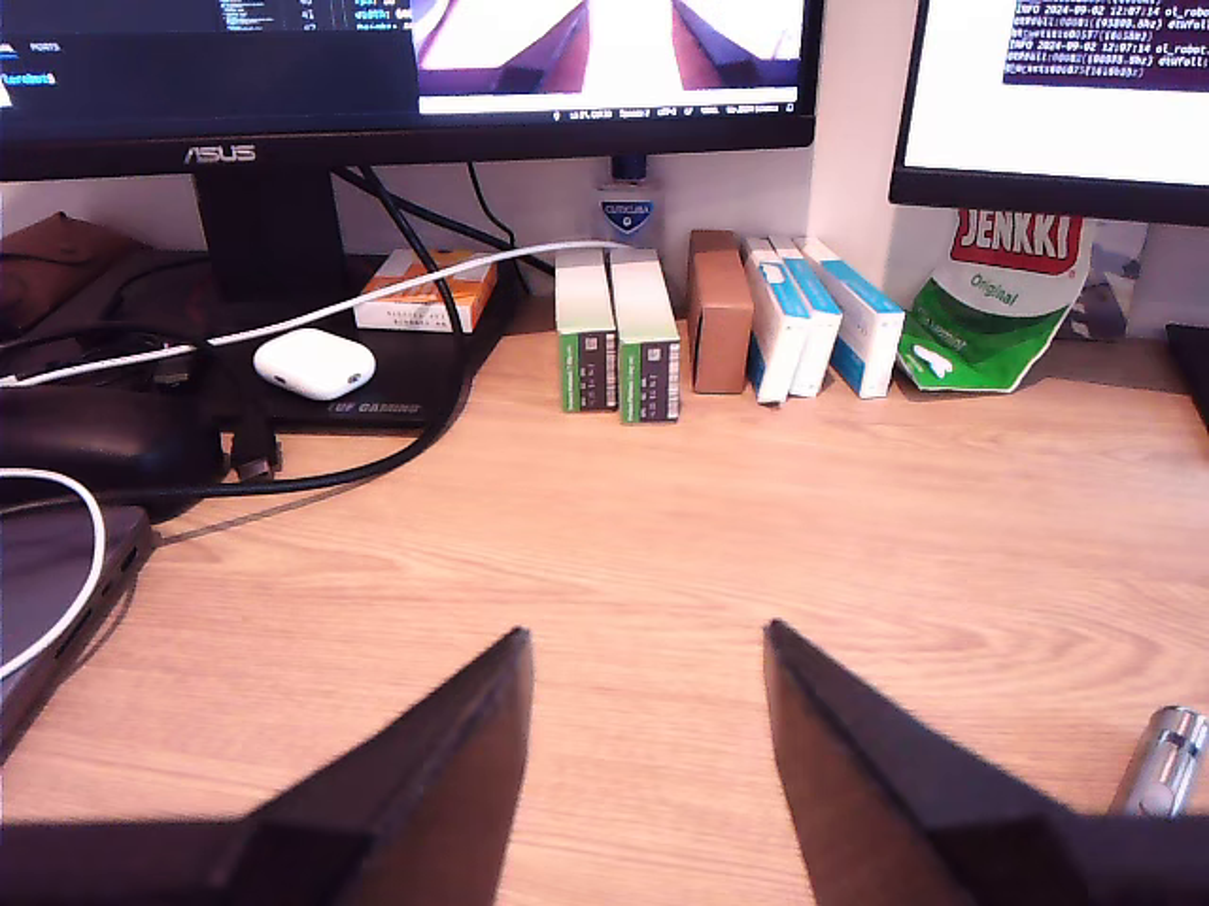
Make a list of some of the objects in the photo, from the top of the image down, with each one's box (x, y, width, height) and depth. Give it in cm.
- black computer monitor: [0, 0, 822, 296], 42.0 cm
- black computer monitor: [892, 0, 317, 226], 40.5 cm
- clear plastic bottle: [591, 155, 74, 94], 58.5 cm
- brown box: [688, 230, 66, 164], 47.5 cm
- blue and white box: [769, 236, 74, 162], 47.0 cm
- blue and white box: [799, 238, 106, 160], 48.5 cm
- blue and white box: [742, 238, 68, 166], 46.7 cm
- green and white box: [555, 249, 63, 162], 46.3 cm
- green and white box: [610, 249, 70, 174], 44.8 cm
- white cable: [0, 468, 108, 212], 31.2 cm
- dark gray laptop: [0, 508, 151, 255], 33.3 cm
- silver metal cylinder: [1111, 706, 98, 111], 25.5 cm

